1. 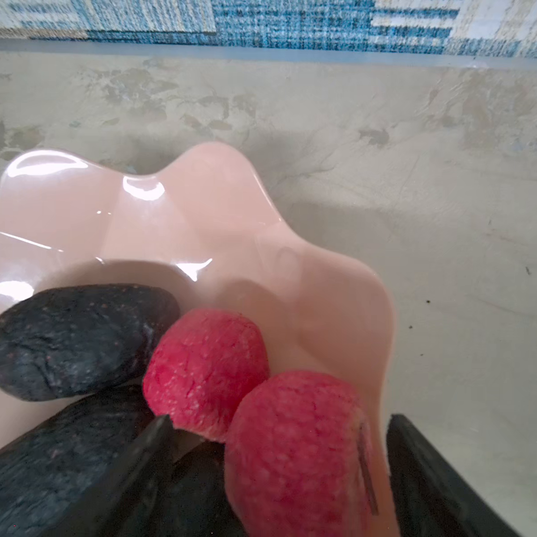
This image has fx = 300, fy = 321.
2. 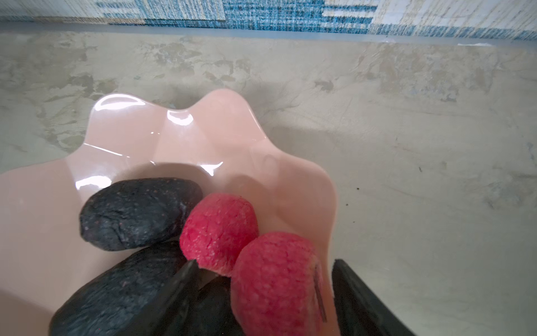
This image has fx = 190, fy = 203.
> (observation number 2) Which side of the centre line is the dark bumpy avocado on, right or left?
left
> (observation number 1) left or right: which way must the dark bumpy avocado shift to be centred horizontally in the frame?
right
